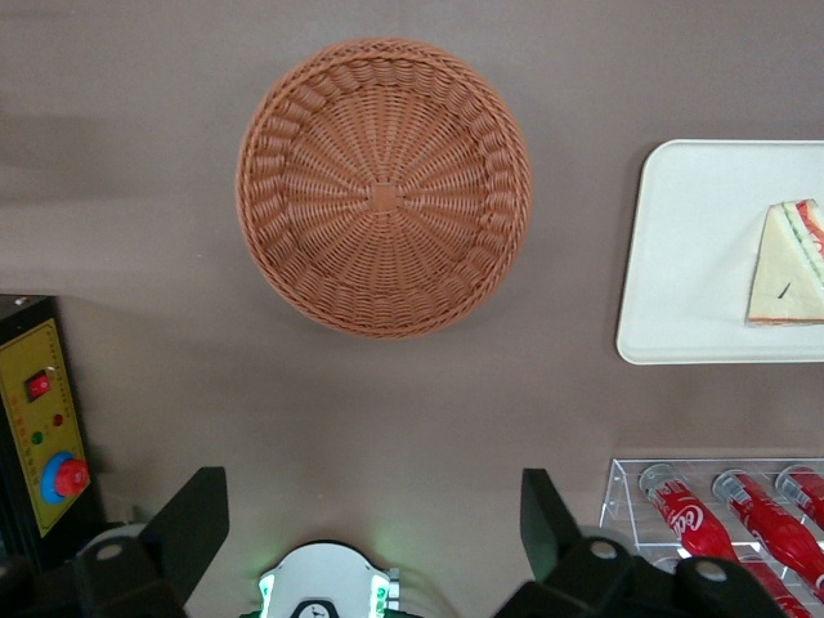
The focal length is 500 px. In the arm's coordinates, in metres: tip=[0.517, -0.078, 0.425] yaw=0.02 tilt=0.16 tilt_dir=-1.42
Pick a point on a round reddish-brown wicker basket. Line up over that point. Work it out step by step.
Round reddish-brown wicker basket: pixel (384, 177)
Going straight down, the gripper lands at: (393, 244)
Offset right in the picture: about -0.009 m
Offset up in the picture: about 0.073 m
Picture right, in the arm's axes = (cos(yaw), sin(yaw)) = (cos(0.02), sin(0.02)) = (1.000, 0.020)
Picture up, in the arm's axes = (-sin(yaw), cos(yaw)) = (-0.020, 1.000)
Move = offset right * picture right + offset up * picture up = -0.009 * (1.000, 0.020) + 0.073 * (-0.020, 1.000) = (-0.010, 0.073) m
New position = tip + move = (0.517, -0.078) + (-0.010, 0.073) = (0.507, -0.005) m
Length of the move = sqrt((-0.010)^2 + 0.073^2) = 0.074 m
Already lined up (within 0.02 m)? 0.074 >= 0.02, so no
